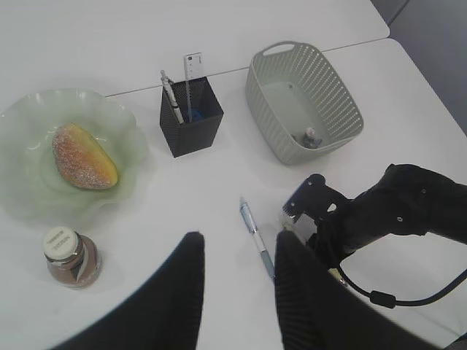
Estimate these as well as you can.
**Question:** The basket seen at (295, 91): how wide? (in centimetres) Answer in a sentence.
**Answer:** For the basket seen at (295, 91), the width is 17.6 cm.

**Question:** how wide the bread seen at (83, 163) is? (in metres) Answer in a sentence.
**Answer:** Width-wise, the bread seen at (83, 163) comes in at 0.067 m.

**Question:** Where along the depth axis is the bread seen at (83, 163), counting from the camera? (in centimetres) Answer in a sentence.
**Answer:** The estimated depth of the bread seen at (83, 163) from the camera is 51.0 cm.

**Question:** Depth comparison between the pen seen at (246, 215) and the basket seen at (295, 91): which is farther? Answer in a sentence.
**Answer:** Comparing how far the pen seen at (246, 215) and the basket seen at (295, 91) are from the camera, the farther is the basket.

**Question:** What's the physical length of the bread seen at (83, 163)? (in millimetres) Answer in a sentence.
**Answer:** At full length, the bread seen at (83, 163) measures close to 111 mm.

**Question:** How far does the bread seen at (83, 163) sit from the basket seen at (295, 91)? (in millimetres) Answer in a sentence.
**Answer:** Taking depth into account, the basket seen at (295, 91) and the bread seen at (83, 163) are 442 mm apart.

